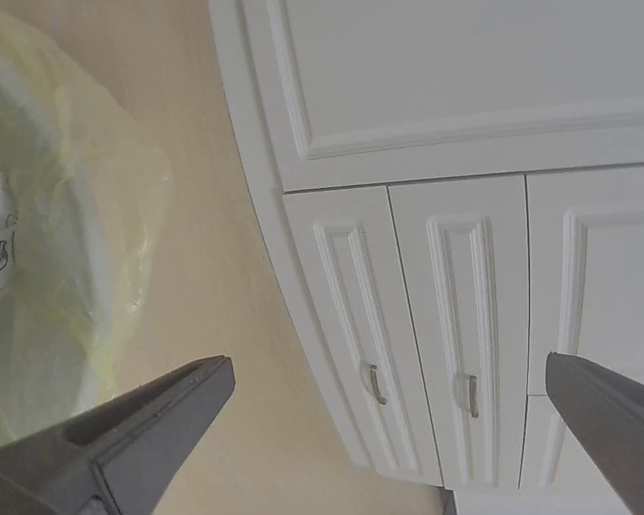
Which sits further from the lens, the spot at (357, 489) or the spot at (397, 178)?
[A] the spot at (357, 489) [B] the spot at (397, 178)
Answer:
A
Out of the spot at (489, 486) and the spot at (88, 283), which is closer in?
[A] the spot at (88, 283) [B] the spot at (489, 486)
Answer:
A
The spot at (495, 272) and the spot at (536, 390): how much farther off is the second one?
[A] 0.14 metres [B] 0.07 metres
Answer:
B
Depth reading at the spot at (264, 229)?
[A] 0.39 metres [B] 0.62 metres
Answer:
B
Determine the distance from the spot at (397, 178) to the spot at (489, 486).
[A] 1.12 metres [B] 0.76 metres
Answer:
B
